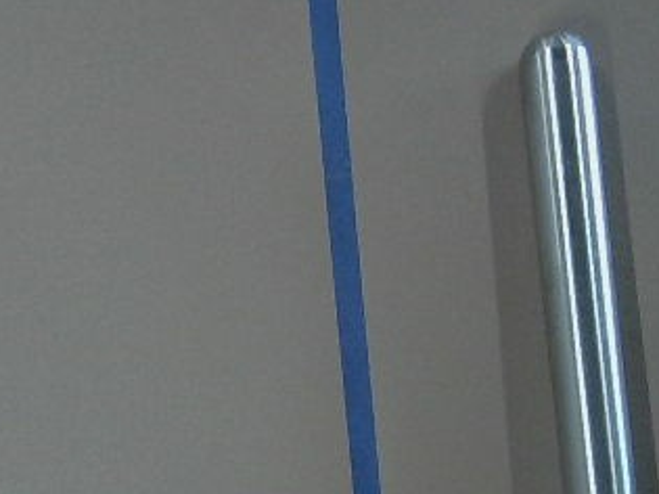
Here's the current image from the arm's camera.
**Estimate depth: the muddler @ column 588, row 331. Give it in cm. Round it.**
Looks like 33 cm.

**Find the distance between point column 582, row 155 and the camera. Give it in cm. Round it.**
Somewhere near 33 cm.

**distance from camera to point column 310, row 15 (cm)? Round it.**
That's 35 cm.

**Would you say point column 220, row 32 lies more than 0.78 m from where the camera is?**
No

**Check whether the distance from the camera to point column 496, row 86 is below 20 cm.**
No

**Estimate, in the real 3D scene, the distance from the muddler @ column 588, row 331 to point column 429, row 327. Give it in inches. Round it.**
About 2 in apart.

